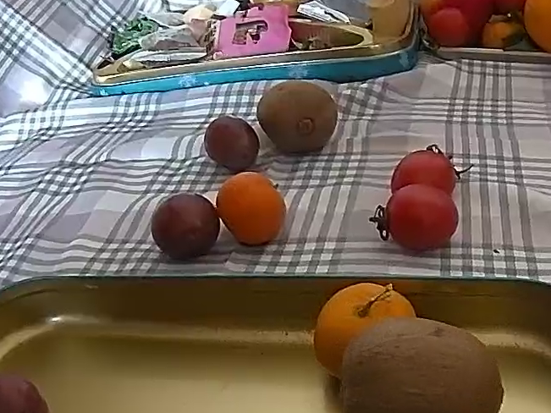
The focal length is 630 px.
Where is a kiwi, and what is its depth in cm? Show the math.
Location: (420, 390)
Opposite edges: (339, 387), (502, 398)
Apparent size = sqrt((502 - 339)**2 + (398 - 387)**2) = 163 px
Physical size ~ 5.9 cm
Depth = focal length * physical size / apparent size = 630 * 5.9 / 163 = 22.8 cm
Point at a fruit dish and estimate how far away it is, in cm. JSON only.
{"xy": [524, 56], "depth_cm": 51.5}
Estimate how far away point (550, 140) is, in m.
0.405
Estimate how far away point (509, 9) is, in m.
0.515
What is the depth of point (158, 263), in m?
0.335
